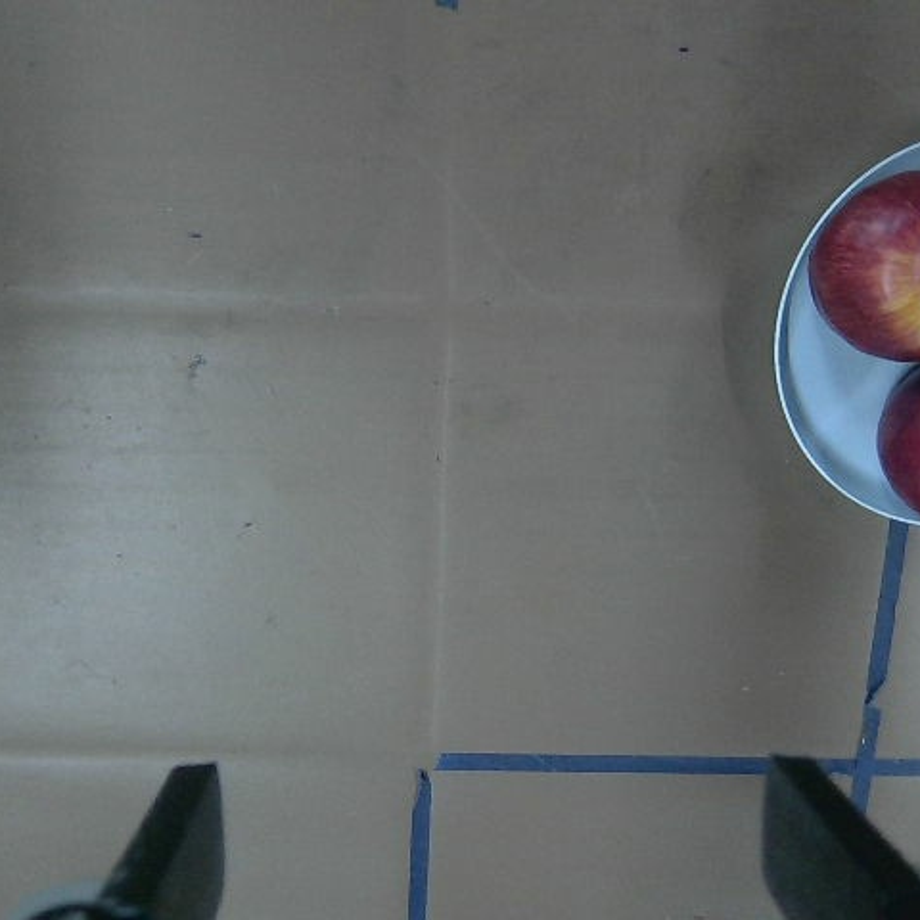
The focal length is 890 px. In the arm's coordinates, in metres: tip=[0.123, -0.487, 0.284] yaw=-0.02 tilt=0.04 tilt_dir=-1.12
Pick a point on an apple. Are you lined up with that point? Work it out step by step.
Apple: pixel (919, 259)
Where the gripper would land: (440, 499)
Offset right in the image ≈ 0.191 m
Offset up in the image ≈ 0.107 m
Image right, in the arm's axes = (cos(yaw), sin(yaw)) = (cos(-0.02), sin(-0.02)) = (1.000, -0.020)
Image up, in the arm's axes = (-sin(yaw), cos(yaw)) = (0.020, 1.000)
Move = offset right · image right + offset up · image up = 0.191 · (1.000, -0.020) + 0.107 · (0.020, 1.000) = (0.193, 0.103) m
Goal = tip + move = (0.123, -0.487) + (0.193, 0.103) = (0.316, -0.384) m
Length of the move = √(0.193² + 0.103²) = 0.219 m
Lined up (within 0.02 m)? 0.219 ≥ 0.02, so no
